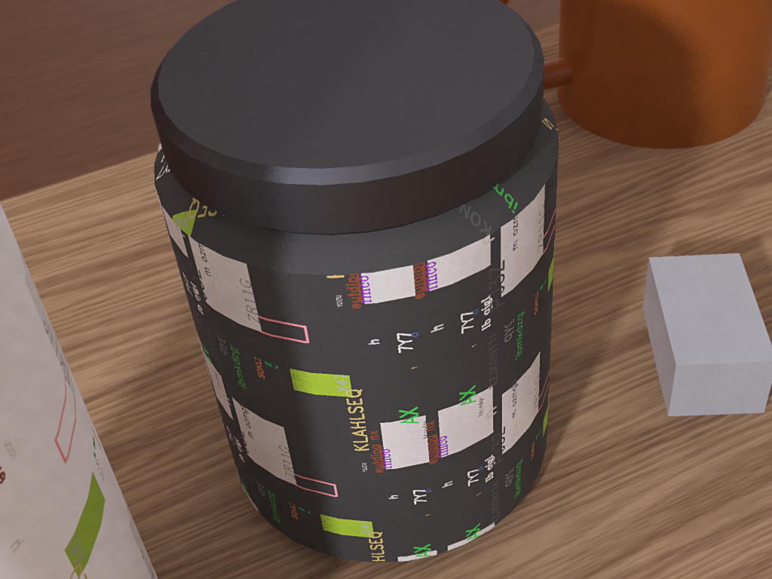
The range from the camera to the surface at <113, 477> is 18 cm.
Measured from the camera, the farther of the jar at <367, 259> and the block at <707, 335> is the block.
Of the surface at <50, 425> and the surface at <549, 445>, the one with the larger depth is the surface at <549, 445>.
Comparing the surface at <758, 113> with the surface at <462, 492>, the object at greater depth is the surface at <758, 113>.
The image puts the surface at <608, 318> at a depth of 32 cm.
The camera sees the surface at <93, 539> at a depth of 16 cm.
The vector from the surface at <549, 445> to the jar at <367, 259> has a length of 12 cm.
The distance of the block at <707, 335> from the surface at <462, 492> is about 9 cm.
